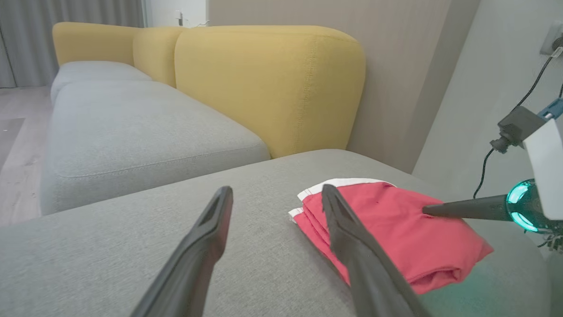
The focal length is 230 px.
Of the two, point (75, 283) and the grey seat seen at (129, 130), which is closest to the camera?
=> Looks like point (75, 283).
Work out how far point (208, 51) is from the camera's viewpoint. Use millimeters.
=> Maybe 1054 mm.
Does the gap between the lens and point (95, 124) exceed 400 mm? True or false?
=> true
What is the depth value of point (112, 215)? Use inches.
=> Around 11.5 in.
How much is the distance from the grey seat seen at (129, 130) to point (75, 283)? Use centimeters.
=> Estimated: 48.9 cm.
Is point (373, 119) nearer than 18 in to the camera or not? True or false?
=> false
